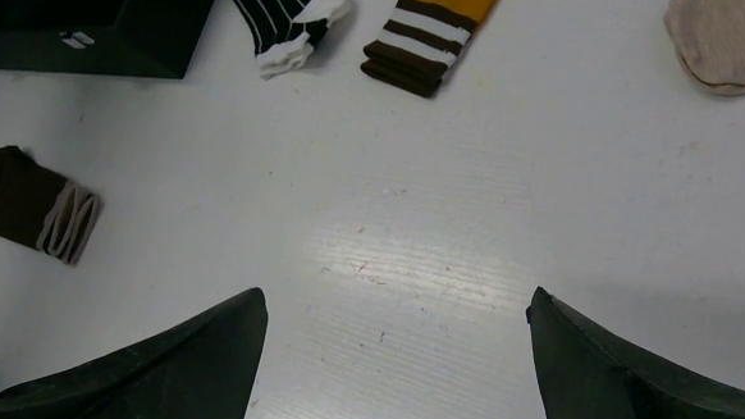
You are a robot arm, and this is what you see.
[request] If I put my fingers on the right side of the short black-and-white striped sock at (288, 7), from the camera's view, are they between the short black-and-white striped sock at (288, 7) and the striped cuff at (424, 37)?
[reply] yes
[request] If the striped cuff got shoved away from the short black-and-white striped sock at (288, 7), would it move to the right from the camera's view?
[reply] yes
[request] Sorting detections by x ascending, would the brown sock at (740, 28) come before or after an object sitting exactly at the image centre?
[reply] after
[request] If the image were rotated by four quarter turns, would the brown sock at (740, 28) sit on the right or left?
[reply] right
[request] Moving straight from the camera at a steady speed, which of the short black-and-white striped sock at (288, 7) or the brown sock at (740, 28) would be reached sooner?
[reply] the brown sock
